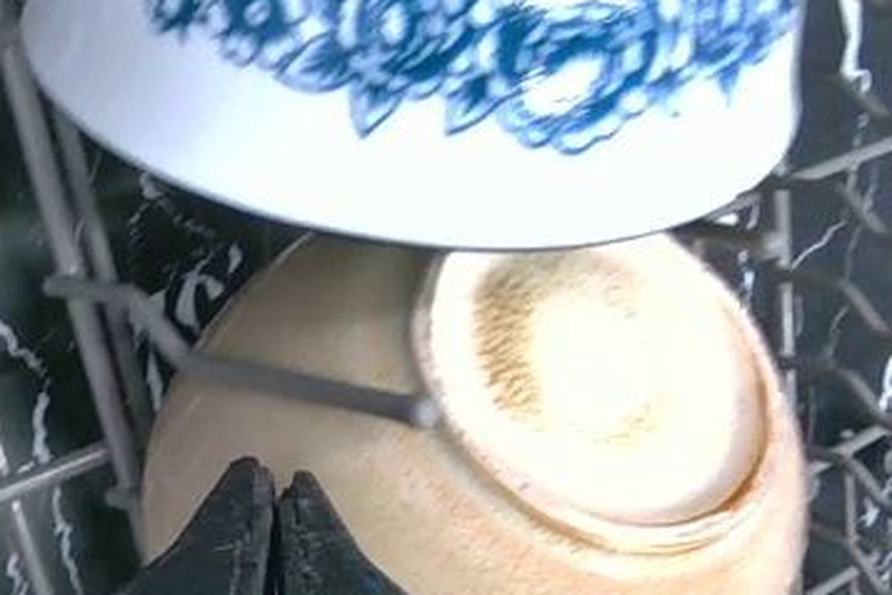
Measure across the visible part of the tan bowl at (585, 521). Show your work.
Actual size ~ 10.4 cm
Opposite edges: (148, 454), (803, 458)
Size in pixels = sqrt((803 - 148)**2 + (458 - 454)**2) = 655 px
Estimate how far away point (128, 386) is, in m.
0.246
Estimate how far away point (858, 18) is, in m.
0.347
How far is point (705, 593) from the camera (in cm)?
15.1
